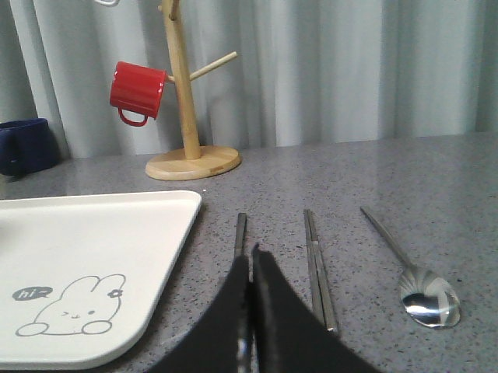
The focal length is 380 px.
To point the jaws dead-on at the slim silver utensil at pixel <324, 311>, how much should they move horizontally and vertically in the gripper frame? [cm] The alignment correction needed for the slim silver utensil at pixel <324, 311> in the gripper's own frame is 4.9 cm to the right and 10.7 cm down.
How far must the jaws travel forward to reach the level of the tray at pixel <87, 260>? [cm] About 20.3 cm.
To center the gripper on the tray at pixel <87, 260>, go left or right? Left for the tray at pixel <87, 260>.
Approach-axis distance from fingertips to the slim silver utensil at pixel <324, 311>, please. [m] Around 0.117 m forward.
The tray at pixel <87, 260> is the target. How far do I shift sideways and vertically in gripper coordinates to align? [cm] To center the tray at pixel <87, 260> on the tool axis, the gripper moves 14.9 cm to the left and 12.3 cm down.
